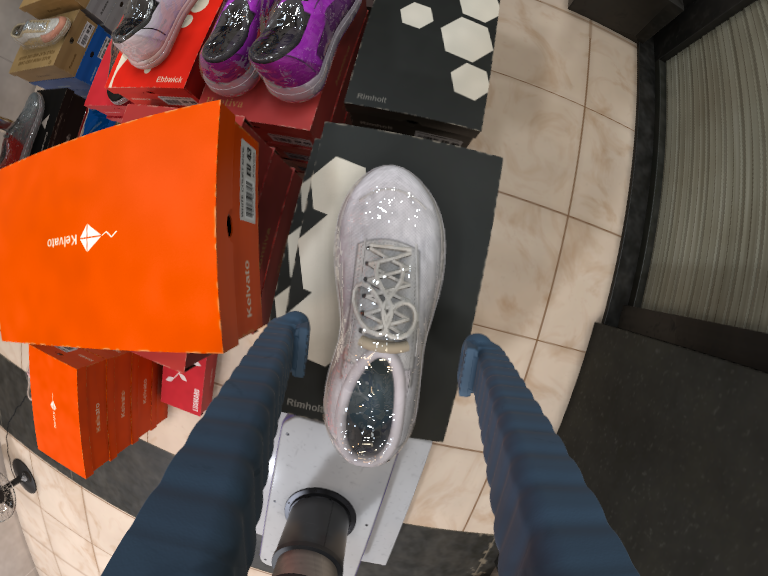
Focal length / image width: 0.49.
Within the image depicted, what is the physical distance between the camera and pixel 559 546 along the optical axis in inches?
2.36

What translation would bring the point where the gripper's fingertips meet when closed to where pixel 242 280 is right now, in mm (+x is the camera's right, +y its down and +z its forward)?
(-140, -60, 51)

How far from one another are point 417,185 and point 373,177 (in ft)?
0.147

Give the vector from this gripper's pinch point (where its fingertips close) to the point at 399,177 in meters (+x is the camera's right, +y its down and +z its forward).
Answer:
(0.015, -0.162, 0.061)

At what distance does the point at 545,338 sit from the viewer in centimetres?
107.8

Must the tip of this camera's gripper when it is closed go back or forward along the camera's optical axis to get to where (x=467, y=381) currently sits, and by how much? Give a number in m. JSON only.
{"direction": "back", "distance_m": 0.035}

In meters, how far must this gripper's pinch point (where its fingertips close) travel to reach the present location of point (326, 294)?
0.144

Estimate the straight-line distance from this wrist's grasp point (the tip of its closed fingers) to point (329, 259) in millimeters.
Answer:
158

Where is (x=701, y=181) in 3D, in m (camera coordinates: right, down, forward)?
(0.938, -0.315, 0.788)

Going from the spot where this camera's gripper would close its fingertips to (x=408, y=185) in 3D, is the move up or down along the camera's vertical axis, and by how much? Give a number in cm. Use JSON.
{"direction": "up", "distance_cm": 15.4}

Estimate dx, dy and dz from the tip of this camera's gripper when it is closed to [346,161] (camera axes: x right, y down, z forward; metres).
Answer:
(-0.043, -0.197, 0.110)

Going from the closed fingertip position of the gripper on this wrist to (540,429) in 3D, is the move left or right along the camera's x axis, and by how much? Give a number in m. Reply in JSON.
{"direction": "right", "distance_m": 0.060}

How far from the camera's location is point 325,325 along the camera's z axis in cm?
42.1

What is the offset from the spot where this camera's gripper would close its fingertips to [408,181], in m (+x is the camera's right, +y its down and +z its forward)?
(0.024, -0.158, 0.062)

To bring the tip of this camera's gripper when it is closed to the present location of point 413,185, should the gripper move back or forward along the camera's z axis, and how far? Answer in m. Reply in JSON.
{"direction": "forward", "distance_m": 0.062}

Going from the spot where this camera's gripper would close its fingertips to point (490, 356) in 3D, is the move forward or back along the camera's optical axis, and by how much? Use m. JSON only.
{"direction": "back", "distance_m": 0.047}

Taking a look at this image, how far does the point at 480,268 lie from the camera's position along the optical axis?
41.7cm

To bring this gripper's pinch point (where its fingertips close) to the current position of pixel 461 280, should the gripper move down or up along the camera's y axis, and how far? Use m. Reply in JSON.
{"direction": "up", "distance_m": 0.061}
